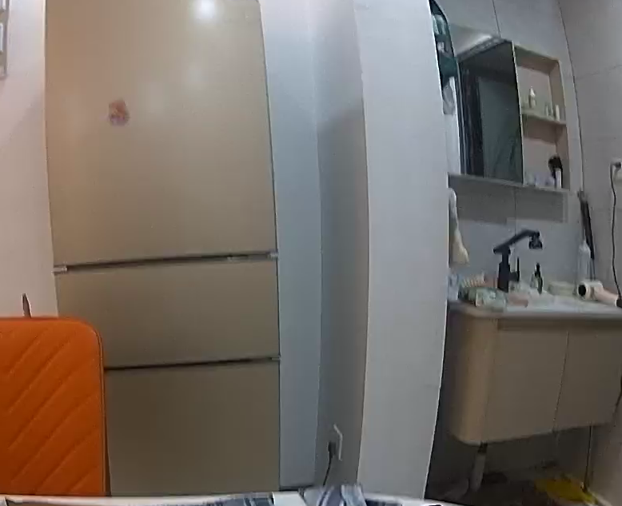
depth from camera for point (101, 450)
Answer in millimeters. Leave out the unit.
604
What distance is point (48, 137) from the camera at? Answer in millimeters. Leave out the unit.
1000
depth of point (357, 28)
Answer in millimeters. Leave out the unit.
1249
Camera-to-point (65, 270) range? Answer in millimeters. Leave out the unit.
1020
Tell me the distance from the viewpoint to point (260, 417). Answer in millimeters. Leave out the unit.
1144
